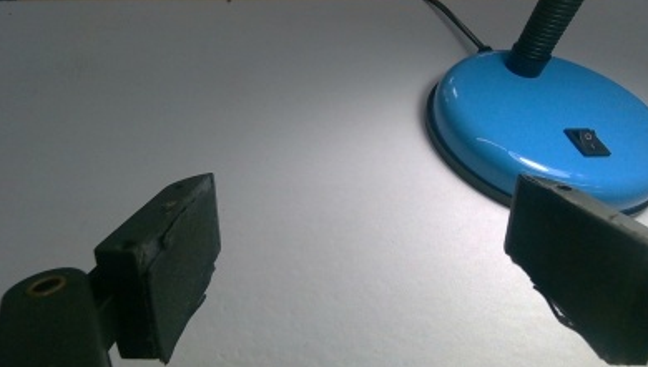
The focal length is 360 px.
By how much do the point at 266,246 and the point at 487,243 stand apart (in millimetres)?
109

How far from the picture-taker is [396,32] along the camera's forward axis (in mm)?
315

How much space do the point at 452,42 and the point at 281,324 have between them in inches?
10.83

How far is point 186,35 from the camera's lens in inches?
11.30

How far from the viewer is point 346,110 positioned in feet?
0.786

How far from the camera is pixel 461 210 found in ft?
0.629

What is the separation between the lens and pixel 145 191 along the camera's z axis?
18.5 cm

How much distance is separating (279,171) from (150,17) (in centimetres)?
20.7

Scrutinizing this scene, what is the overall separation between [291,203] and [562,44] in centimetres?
30.4

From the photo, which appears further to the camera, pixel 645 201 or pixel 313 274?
pixel 645 201

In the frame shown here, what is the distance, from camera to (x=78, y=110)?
221mm

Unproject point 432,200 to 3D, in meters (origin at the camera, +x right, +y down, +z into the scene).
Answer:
(0.059, 0.009, 0.195)

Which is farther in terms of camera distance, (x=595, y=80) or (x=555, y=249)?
(x=595, y=80)

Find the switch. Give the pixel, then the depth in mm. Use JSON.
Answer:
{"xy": [587, 141], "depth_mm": 196}

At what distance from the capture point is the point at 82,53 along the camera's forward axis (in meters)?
0.261

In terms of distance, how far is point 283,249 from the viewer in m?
0.168

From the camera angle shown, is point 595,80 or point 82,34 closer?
point 595,80

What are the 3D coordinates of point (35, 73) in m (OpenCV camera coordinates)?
(-0.194, -0.074, 0.242)
